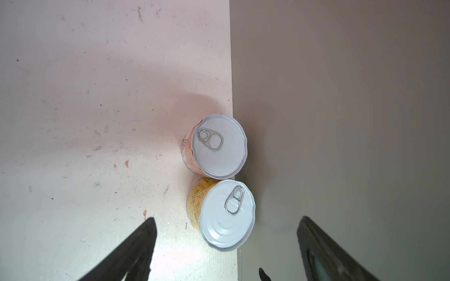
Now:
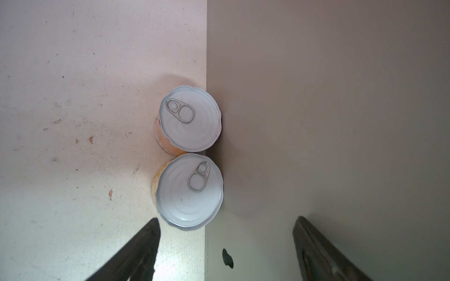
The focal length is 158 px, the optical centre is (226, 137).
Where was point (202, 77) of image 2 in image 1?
[224, 94]
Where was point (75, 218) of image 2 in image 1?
[116, 237]
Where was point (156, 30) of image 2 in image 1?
[181, 50]
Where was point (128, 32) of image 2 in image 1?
[155, 54]
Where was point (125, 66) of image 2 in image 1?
[154, 89]
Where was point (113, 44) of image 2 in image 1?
[142, 68]
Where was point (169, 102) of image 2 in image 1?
[200, 131]
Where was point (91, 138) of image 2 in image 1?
[126, 162]
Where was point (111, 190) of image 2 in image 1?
[145, 210]
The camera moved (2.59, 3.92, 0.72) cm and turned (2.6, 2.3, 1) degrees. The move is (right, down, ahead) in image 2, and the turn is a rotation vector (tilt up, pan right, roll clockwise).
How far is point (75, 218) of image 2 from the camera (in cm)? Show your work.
Same point in image 1: (116, 237)
Lens distortion: small, but non-square pixels can throw off triangulation
Depth ≈ 16.6 cm
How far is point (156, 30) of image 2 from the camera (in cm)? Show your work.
Same point in image 1: (181, 50)
Lens distortion: small, but non-square pixels can throw off triangulation
Depth ≈ 24.5 cm
